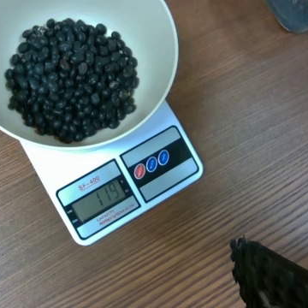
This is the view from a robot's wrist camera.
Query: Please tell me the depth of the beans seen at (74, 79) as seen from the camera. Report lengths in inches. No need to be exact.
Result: Roughly 10 inches.
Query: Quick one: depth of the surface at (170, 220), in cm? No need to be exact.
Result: Its depth is about 30 centimeters.
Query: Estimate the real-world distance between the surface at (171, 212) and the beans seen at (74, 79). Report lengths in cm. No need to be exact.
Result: Straight line: 17 centimeters.
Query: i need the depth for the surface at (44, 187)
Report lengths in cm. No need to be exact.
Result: It's roughly 28 centimeters from the lens.
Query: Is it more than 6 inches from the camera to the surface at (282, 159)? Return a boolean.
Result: true
